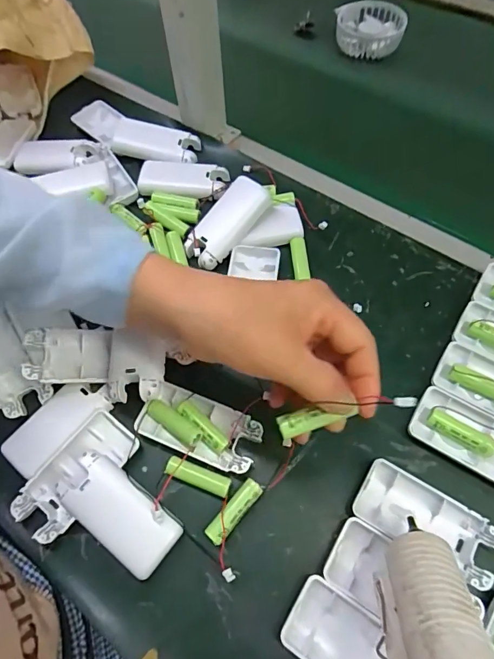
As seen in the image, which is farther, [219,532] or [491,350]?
[491,350]

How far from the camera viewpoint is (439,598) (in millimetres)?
218

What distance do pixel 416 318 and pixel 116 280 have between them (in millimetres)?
264

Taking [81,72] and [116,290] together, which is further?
[81,72]

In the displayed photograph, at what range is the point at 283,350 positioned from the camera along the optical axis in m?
0.224

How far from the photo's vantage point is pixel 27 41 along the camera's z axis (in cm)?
44.3

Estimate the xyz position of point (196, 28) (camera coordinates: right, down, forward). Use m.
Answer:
(-0.048, -0.280, 0.397)

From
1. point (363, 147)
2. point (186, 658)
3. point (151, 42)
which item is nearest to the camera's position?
point (186, 658)

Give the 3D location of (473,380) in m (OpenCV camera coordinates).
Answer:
(0.177, 0.040, 0.335)

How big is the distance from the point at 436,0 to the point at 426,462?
25.82 inches

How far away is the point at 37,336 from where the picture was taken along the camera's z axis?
334 mm

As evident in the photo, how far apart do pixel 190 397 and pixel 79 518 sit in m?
0.116

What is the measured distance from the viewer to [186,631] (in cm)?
27.8

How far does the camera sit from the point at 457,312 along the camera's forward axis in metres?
0.374

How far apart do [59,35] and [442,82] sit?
18.12 inches

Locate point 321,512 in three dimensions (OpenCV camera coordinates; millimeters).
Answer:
(54, 133, 308)

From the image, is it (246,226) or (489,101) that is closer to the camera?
(246,226)

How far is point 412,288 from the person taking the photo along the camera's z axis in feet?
1.284

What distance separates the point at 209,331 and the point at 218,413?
0.407 ft

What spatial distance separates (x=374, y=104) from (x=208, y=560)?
1.703ft

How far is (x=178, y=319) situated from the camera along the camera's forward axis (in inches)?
9.17

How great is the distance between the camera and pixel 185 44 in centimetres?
41.9

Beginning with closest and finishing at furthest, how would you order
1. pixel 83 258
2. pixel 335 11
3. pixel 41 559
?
pixel 83 258, pixel 41 559, pixel 335 11
